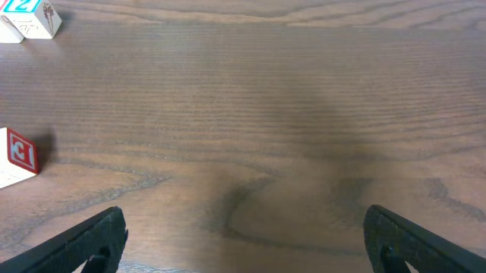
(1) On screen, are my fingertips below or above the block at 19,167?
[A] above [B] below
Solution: [B]
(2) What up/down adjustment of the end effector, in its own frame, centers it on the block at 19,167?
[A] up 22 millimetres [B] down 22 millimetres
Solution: [B]
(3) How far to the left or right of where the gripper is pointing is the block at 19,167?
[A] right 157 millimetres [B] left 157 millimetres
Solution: [B]
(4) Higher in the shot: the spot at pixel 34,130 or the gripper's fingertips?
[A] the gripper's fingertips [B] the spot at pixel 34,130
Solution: [B]
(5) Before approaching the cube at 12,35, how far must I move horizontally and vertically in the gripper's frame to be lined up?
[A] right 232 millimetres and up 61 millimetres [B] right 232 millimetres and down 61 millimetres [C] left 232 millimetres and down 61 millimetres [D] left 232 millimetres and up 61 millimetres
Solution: [D]
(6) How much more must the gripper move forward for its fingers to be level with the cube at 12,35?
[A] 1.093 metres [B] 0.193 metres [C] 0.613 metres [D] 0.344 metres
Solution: [B]
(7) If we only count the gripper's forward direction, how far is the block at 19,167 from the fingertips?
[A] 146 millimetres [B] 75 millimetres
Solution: [B]
